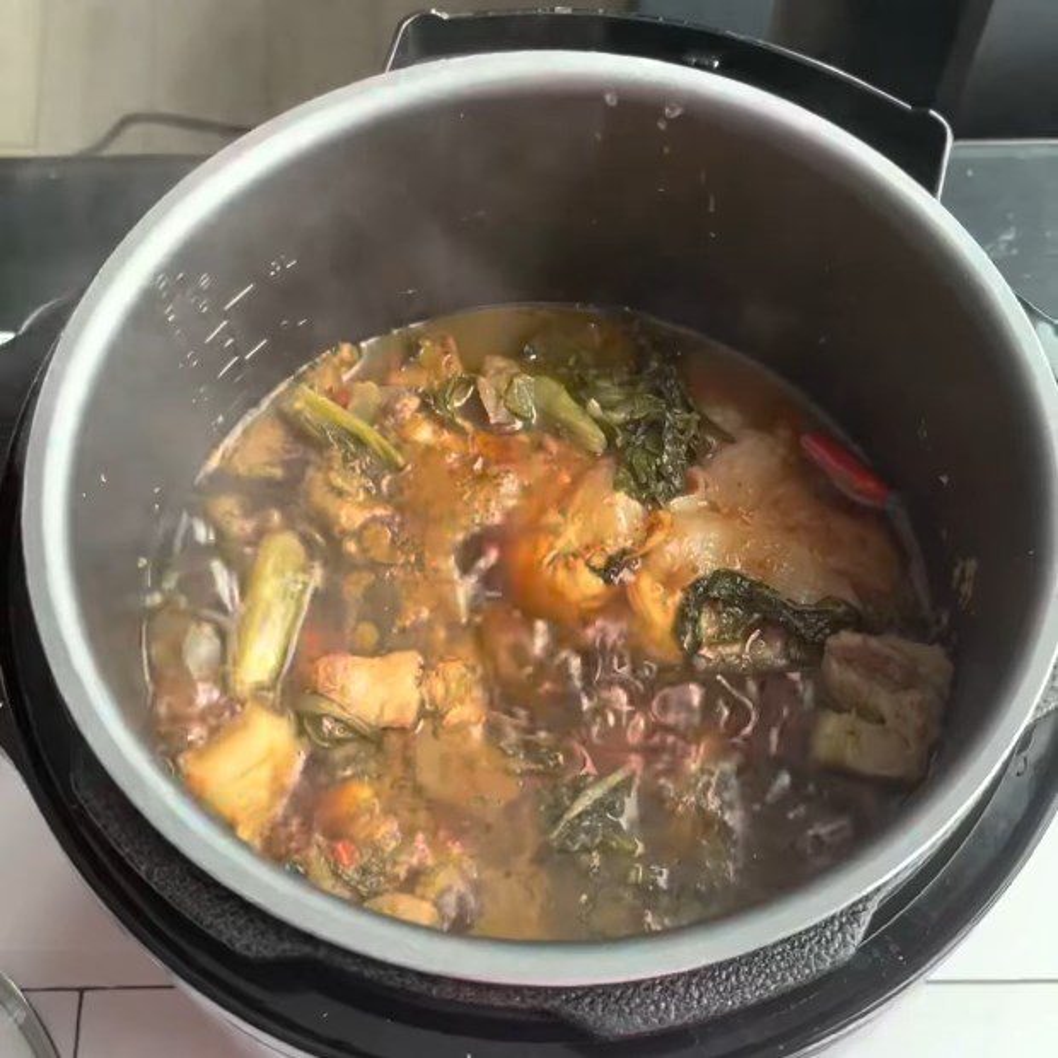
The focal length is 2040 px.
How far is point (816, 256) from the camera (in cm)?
51.3
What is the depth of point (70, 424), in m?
0.45
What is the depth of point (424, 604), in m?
0.52
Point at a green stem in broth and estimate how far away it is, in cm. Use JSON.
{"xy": [270, 613], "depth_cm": 51.0}
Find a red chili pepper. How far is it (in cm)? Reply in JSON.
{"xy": [845, 470], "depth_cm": 54.5}
